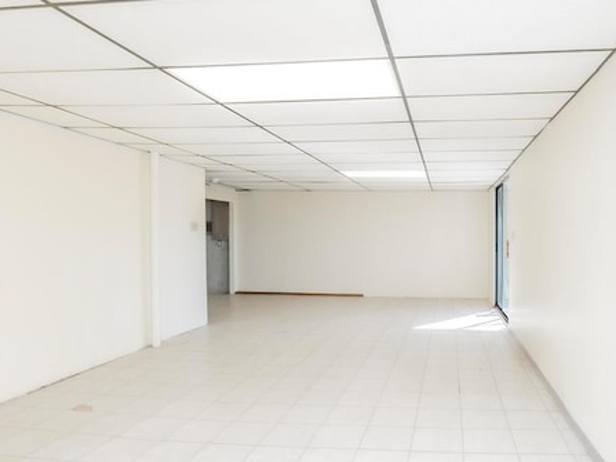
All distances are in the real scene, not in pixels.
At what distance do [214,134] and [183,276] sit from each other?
330 centimetres

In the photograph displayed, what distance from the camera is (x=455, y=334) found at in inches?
380

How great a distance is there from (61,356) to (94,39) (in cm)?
398

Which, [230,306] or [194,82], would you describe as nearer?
[194,82]

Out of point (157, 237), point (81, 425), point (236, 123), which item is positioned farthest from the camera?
point (157, 237)

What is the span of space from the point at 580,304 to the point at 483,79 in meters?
1.75

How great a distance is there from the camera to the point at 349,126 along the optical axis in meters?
6.14

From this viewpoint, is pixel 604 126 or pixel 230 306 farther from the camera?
pixel 230 306

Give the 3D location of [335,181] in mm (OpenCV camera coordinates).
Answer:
(515, -941, 12214)

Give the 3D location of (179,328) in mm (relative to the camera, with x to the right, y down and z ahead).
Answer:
(-1893, 1445, 9268)

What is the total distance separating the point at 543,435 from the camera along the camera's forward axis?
4.79 m

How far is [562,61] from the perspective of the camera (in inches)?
156

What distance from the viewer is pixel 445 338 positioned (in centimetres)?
927

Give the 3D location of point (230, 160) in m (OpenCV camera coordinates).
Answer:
(-1.09, -0.99, 8.98)

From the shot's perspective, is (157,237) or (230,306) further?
(230,306)

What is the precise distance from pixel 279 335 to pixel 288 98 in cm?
527

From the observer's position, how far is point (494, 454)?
14.3 feet

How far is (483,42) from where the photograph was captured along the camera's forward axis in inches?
139

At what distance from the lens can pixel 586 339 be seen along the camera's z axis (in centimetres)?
448

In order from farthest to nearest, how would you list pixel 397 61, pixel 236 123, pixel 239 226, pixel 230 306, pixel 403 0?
1. pixel 239 226
2. pixel 230 306
3. pixel 236 123
4. pixel 397 61
5. pixel 403 0

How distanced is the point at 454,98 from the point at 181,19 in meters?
2.50

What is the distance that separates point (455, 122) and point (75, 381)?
4.52m

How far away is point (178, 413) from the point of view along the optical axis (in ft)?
17.5
